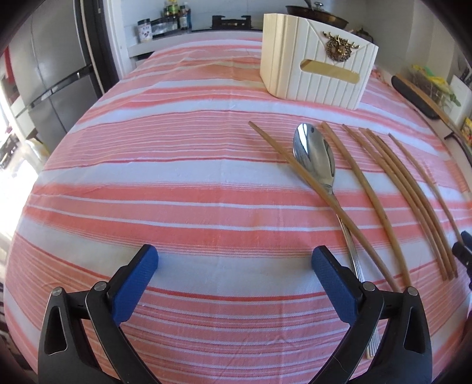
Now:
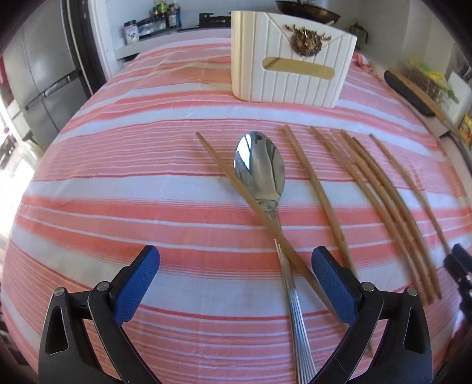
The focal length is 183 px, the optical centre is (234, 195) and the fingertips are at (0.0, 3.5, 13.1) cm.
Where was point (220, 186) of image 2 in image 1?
[280, 172]
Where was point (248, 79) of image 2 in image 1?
[286, 79]
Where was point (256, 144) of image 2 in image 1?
[311, 136]
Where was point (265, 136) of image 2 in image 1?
[315, 129]
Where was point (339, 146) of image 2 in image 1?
[368, 143]
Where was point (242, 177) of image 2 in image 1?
[303, 163]
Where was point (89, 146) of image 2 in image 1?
[120, 133]
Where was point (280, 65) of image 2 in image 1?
[313, 67]
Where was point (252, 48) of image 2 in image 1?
[293, 51]
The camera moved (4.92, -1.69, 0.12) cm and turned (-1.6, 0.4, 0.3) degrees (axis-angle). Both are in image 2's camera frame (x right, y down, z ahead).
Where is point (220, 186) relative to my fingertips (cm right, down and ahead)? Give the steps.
Match in image 1: (280, 172)
Lens distortion: small
Without the rotation = (280, 172) rotated by (1.6, -0.4, -0.3) degrees = (279, 167)
Parallax in x = 279 − 220 = 59 px
Pixels from centre = 279 − 234 = 45 px
Depth = (focal length × move right − pixels from centre × move ahead) ÷ parallax = (183 × 4.92 − 45 × 0.12) ÷ 59 = (900.36 − 5.4) ÷ 59 = 894.96 ÷ 59 = 15.2 cm
Right of the camera = (x − centre x) × depth ÷ focal length = (220 − 234) × 15.2 ÷ 183 = -1.2 cm
Down from the camera = (y − centre y) × depth ÷ focal length = (186 − 195) × 15.2 ÷ 183 = -0.7 cm
From the fingertips = (right, down, depth) − fingertips = (-1.2, -0.7, 15.2) − (0.0, 3.5, 13.1) = (-1.2, -4.2, 2.1) cm
Is that point where the fingertips would close? no
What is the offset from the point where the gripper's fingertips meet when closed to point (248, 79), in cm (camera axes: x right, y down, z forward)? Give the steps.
Match in image 1: (286, 79)
Lens distortion: too large to triangulate
Estimated depth ≈ 19.2 cm
Right of the camera ≈ 1.8 cm
Down from the camera ≈ -14.2 cm
From the fingertips = (right, down, depth) − fingertips = (1.8, -14.2, 19.2) − (0.0, 3.5, 13.1) = (1.8, -17.7, 6.1) cm
Is that point where the fingertips would close? no
